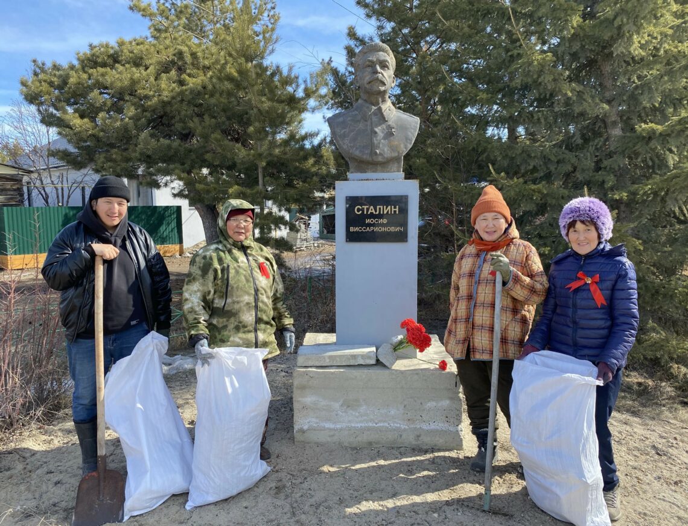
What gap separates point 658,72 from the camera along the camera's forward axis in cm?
444

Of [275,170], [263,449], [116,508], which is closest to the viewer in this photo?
[116,508]

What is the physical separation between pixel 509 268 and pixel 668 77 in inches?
138

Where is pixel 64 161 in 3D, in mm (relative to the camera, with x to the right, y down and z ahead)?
(-5918, -2139, 9648)

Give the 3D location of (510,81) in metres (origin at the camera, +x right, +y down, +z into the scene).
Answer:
(1.99, -2.18, 5.47)

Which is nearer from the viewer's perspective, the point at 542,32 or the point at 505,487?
the point at 505,487

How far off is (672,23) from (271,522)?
5.38 meters

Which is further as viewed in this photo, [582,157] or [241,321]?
[582,157]

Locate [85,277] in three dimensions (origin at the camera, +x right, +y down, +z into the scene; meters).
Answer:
(-1.38, 0.08, 2.44)

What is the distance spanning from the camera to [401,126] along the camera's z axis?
11.6 feet

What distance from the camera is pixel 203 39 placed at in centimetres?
1045

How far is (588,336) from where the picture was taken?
2.32m

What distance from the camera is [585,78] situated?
5.25 metres

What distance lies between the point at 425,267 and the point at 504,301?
461 cm

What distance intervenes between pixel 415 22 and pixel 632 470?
6454mm

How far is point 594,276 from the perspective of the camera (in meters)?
2.30

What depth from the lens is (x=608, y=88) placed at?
4.95 metres

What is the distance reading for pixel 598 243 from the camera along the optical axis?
93.4 inches

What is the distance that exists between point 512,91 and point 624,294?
13.3 feet

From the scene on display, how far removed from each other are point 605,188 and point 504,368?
10.5 ft

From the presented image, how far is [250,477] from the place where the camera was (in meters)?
2.60

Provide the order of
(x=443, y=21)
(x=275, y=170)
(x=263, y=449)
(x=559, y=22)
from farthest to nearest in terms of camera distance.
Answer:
(x=275, y=170) > (x=443, y=21) > (x=559, y=22) > (x=263, y=449)

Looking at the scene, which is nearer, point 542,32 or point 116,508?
point 116,508
